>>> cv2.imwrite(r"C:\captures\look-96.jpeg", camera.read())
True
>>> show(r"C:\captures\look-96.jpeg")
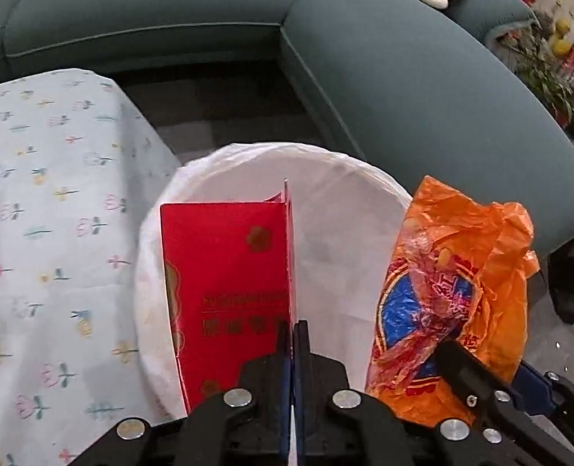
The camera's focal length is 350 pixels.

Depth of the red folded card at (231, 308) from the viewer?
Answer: I'd estimate 0.124 meters.
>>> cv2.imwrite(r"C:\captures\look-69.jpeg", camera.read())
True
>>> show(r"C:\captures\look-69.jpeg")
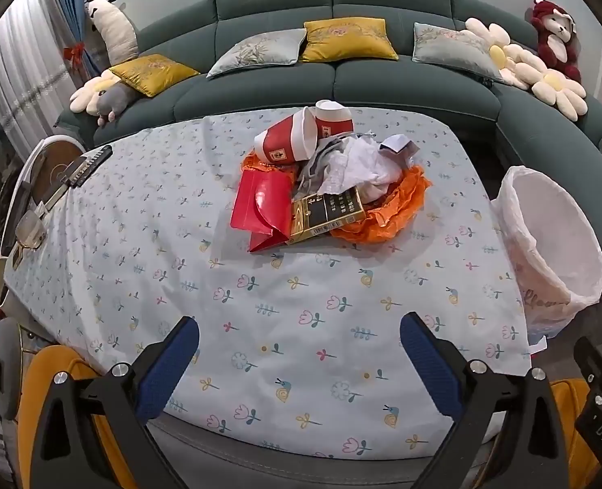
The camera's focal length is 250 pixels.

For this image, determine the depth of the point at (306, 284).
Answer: Estimated at 0.252 meters.
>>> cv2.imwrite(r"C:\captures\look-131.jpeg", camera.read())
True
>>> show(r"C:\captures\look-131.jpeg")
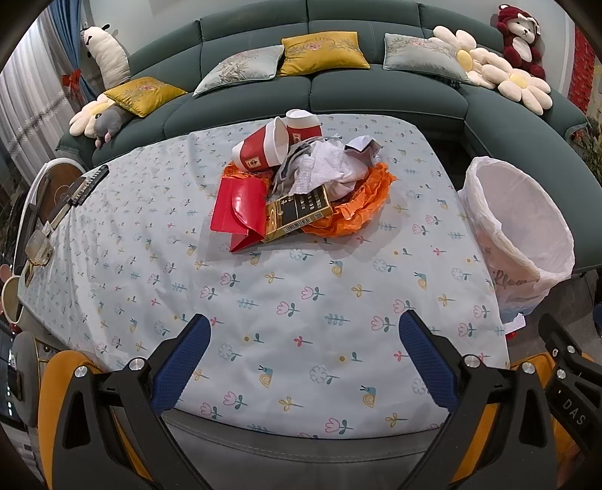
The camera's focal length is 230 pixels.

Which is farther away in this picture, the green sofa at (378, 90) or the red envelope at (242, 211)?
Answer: Looks like the green sofa.
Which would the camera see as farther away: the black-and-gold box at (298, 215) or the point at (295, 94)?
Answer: The point at (295, 94) is further away.
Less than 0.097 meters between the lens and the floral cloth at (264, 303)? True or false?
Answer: False
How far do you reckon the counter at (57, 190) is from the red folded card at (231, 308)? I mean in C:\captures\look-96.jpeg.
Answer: approx 0.204 meters
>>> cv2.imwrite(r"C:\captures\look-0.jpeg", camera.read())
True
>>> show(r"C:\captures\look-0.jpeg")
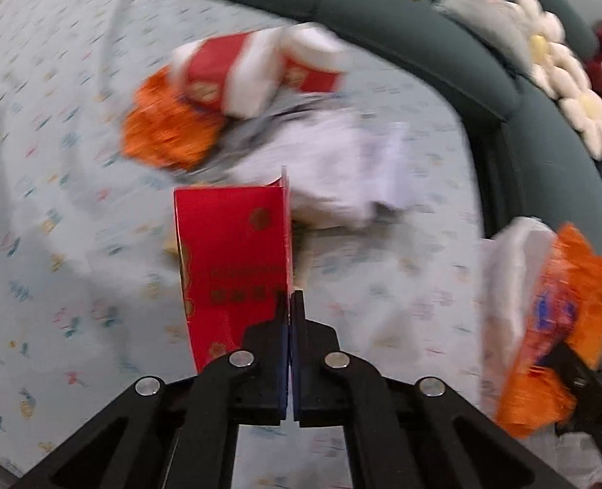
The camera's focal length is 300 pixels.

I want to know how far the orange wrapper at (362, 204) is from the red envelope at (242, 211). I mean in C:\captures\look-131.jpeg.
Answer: Roughly 0.147 meters in a straight line.
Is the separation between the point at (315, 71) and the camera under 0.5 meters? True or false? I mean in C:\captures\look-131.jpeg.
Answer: False
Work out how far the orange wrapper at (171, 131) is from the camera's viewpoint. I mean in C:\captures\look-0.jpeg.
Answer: Roughly 0.218 meters.
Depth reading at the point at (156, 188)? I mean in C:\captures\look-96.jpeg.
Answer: That's 0.382 meters.
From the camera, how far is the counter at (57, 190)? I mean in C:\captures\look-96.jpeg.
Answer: It's 0.230 meters away.
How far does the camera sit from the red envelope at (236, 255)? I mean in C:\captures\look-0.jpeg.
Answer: Estimated at 0.123 meters.
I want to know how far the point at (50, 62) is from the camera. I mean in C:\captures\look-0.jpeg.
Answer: 0.211 meters or so.
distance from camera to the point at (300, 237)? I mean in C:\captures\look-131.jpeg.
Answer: Somewhere near 0.287 meters.
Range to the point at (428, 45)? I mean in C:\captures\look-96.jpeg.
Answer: 0.664 meters or so.
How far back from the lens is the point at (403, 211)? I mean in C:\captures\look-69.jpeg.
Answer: About 0.264 meters from the camera.
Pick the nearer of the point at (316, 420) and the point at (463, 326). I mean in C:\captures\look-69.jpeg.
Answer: It looks like the point at (316, 420) is nearer.
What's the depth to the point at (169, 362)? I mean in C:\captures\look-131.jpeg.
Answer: Looks like 0.069 meters.
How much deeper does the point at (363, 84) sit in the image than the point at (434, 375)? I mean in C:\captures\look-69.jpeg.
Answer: Estimated 0.679 meters.
